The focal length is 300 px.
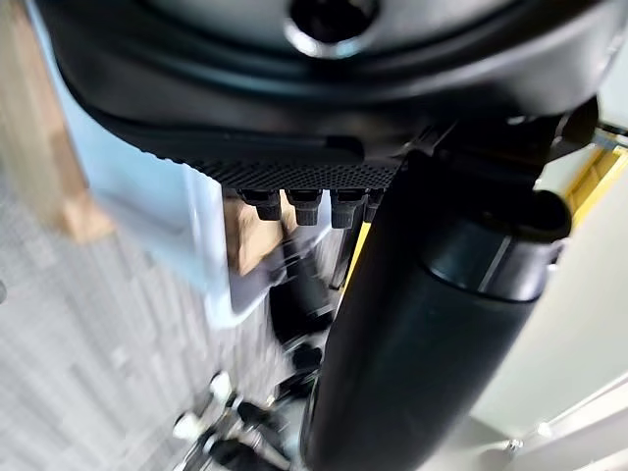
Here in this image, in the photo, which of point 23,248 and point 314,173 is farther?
point 23,248

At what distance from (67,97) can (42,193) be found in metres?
0.204

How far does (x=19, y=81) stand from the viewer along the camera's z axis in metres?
0.376

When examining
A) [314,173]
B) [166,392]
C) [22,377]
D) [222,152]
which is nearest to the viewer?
[222,152]

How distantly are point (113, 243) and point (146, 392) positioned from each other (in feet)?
2.248

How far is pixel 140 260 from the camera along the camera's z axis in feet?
2.762

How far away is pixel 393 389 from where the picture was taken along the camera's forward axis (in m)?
0.072

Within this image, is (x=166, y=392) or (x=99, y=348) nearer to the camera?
(x=99, y=348)

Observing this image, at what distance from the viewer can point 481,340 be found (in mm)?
62

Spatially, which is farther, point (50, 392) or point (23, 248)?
point (50, 392)

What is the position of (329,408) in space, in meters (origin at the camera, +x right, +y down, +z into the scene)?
(0.000, 0.046, 0.084)

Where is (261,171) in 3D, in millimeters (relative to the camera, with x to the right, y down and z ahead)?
(-20, -23, 90)

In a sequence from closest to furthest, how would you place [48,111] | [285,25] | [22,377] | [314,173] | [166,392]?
[285,25] < [314,173] < [48,111] < [22,377] < [166,392]

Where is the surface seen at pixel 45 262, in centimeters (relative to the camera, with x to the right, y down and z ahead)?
(-60.2, 3.3, 62.9)

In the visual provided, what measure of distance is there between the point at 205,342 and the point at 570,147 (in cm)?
145.9

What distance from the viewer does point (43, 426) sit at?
79.5 cm

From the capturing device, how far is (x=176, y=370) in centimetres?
122.1

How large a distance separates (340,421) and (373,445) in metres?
0.012

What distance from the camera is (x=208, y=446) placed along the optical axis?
4.374ft

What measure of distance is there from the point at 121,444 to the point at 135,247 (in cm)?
84.9

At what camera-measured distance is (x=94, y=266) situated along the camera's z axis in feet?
2.400

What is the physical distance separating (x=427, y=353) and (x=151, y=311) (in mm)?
1091

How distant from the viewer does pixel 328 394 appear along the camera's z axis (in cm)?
8.3
